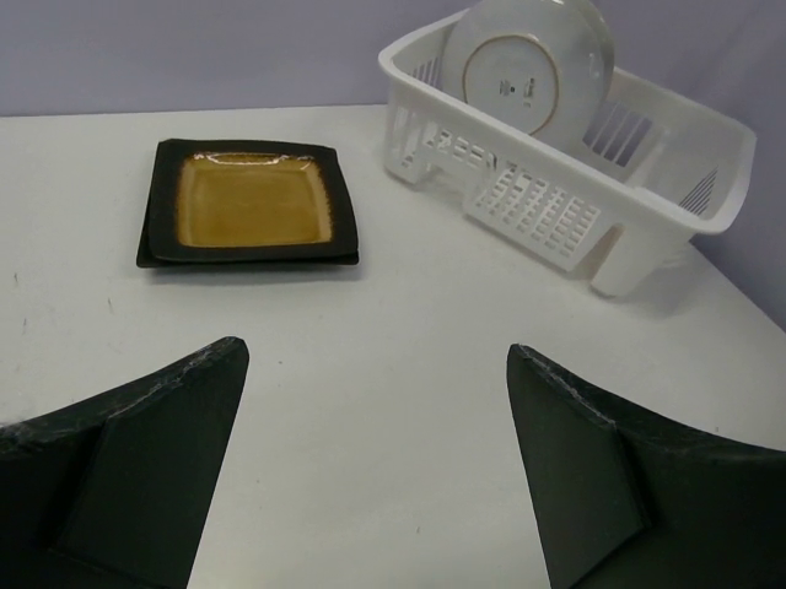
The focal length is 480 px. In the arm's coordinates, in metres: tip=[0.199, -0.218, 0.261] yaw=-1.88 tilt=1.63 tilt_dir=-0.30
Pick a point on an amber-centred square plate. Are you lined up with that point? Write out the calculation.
Amber-centred square plate: at (230, 201)
Where the gripper would land if lowered straight down: (297, 561)
Gap right in the picture ~ -0.120 m
Gap up in the picture ~ 0.335 m
Picture right, in the arm's axes = (cos(yaw), sin(yaw)) = (cos(-1.88), sin(-1.88)) = (-0.304, -0.953)
Picture up, in the arm's axes = (-sin(yaw), cos(yaw)) = (0.953, -0.304)
Move = gap right * picture right + gap up * picture up = -0.120 * (-0.304, -0.953) + 0.335 * (0.953, -0.304) = (0.356, 0.013) m
Goal = tip + move = (0.199, -0.218) + (0.356, 0.013) = (0.555, -0.205) m
Length of the move = sqrt(0.356**2 + 0.013**2) = 0.356 m
Lined up (within 0.02 m)? 0.356 >= 0.02, so no
